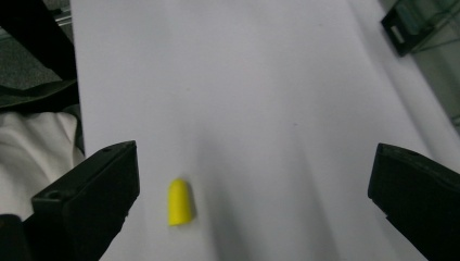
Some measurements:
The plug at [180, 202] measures 1.2 centimetres across.
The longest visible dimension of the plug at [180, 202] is 2.4 centimetres.
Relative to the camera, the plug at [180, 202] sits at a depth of 12.7 centimetres.
